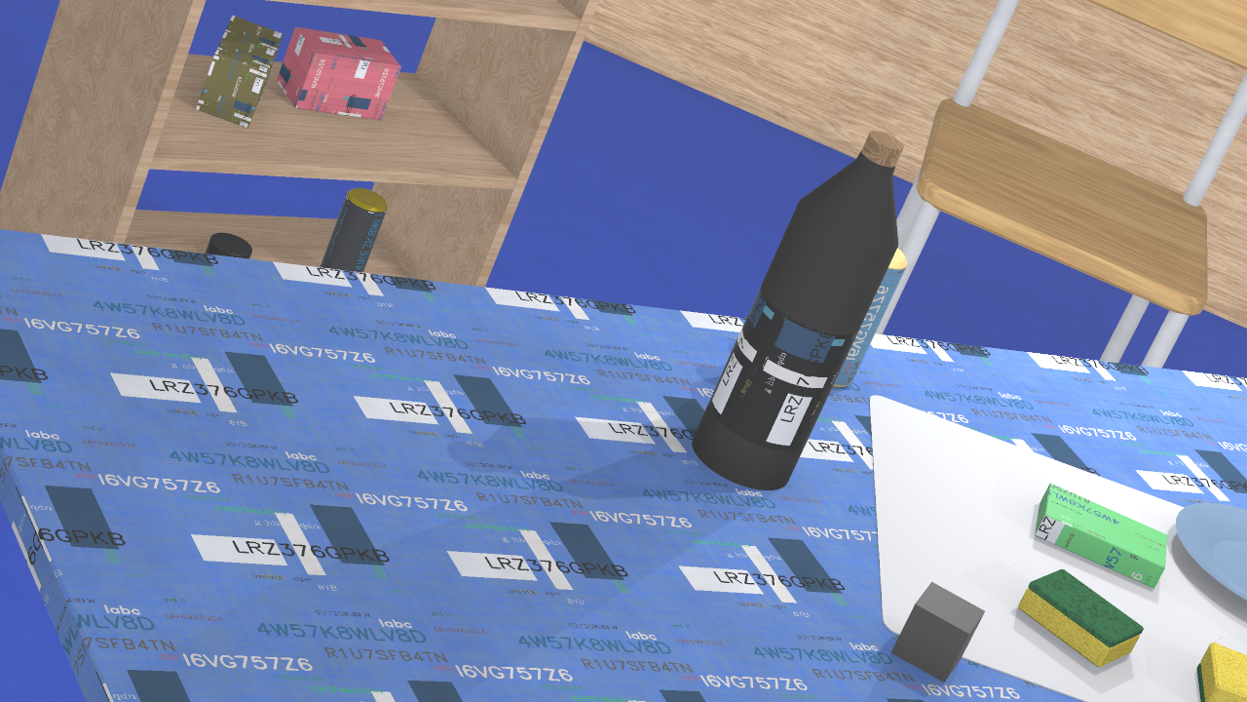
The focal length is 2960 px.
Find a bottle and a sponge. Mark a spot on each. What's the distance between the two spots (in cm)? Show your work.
Bottle: pixel (803, 322), depth ~ 238.4 cm
Sponge: pixel (1080, 617), depth ~ 240.8 cm
Gap in the image plane ~ 33.0 cm
Depth gap = 240.8 - 238.4 = 2.4 cm
Total distance = sqrt(gap in the image plane**2 + depth gap**2) = sqrt(33.0**2 + 2.4**2) = 33.1 cm
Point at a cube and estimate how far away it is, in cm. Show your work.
Position in the image: (937, 632)
Edges: (918, 667), (957, 596)
Size in the image = sqrt((957 - 918)**2 + (667 - 596)**2) = 81 px
Actual size ~ 6.4 cm
Depth = focal length * actual size / size in the image = 2960 * 6.4 / 81 = 233.9 cm
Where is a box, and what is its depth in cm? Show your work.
Position in the image: (1102, 535)
Edges: (1039, 508), (1164, 563)
Size in the image = sqrt((1164 - 1039)**2 + (563 - 508)**2) = 137 px
Actual size ~ 11.8 cm
Depth = focal length * actual size / size in the image = 2960 * 11.8 / 137 = 254.9 cm
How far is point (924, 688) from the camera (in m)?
2.272
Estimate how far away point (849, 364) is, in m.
2.669
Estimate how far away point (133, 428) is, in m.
2.172
